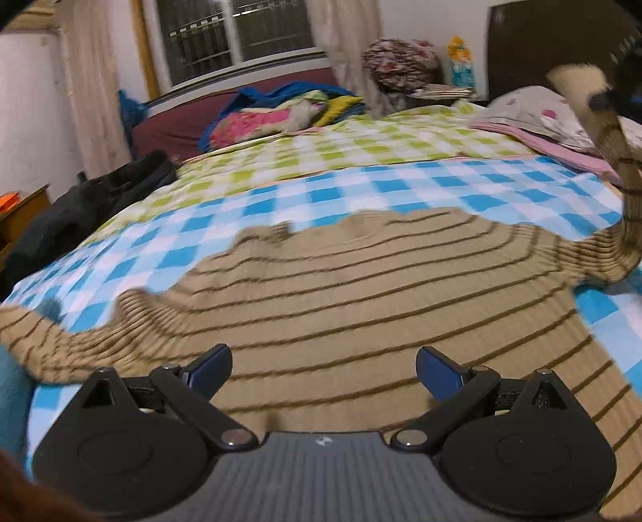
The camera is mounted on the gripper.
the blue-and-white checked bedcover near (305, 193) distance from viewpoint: 0.51 m.
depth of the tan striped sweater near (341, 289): 0.26 m.
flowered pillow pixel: (534, 109)
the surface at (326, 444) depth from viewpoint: 0.06 m.
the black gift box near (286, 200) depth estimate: Not in the image.
